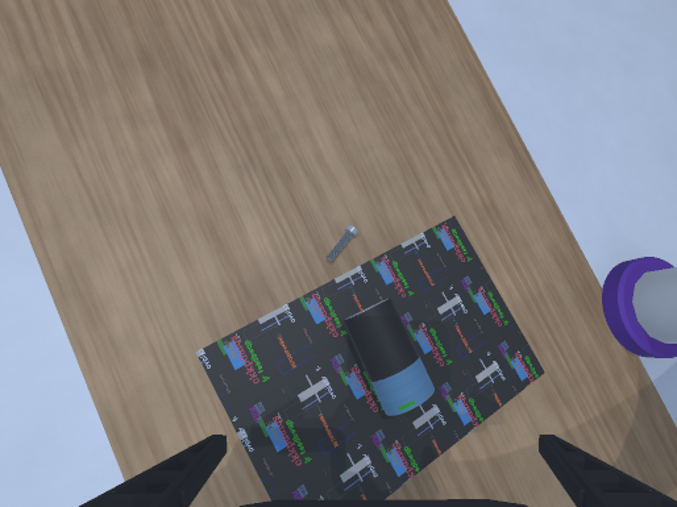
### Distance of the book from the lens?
229 millimetres

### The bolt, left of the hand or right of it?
left

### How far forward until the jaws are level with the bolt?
165 millimetres

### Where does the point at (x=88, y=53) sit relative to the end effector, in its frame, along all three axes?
left by 212 millimetres, up by 193 millimetres, forward by 164 millimetres

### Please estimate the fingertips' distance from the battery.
92 millimetres

